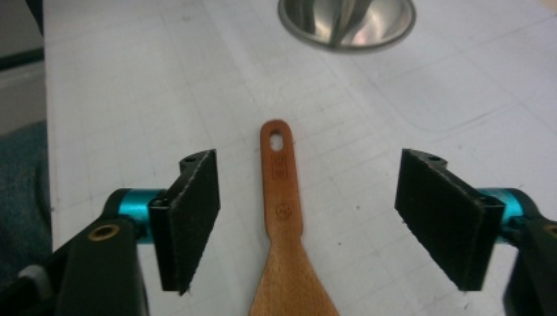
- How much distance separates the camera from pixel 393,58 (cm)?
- 27.1 centimeters
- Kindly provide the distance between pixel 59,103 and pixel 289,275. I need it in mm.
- 251 millimeters
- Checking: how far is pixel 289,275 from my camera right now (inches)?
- 6.7 inches
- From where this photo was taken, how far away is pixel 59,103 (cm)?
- 25.5 centimeters
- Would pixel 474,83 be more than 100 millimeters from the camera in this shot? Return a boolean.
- True
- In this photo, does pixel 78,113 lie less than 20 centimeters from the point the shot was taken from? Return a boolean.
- False
